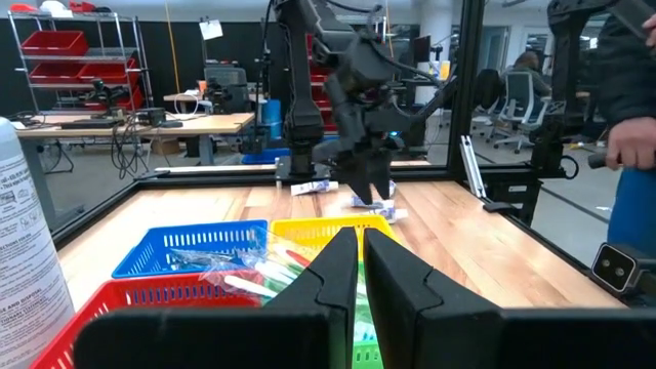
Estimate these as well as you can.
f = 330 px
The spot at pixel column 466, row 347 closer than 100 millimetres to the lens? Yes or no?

Yes

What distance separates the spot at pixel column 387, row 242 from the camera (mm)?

About 92 millimetres

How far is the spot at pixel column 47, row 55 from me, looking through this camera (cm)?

About 307.8 centimetres

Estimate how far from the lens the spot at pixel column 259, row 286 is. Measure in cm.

About 31.4 centimetres

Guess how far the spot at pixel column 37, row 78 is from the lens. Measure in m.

About 3.073 metres

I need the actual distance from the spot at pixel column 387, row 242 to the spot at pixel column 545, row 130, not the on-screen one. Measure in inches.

About 32.9 inches

